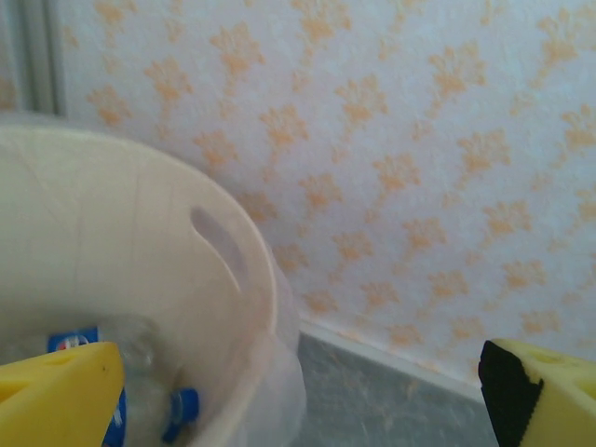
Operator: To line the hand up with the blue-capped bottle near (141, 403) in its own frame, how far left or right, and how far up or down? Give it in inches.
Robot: Left by 6.1 in; down by 9.7 in.
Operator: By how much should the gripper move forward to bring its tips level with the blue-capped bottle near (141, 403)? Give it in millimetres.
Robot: Approx. 176 mm.
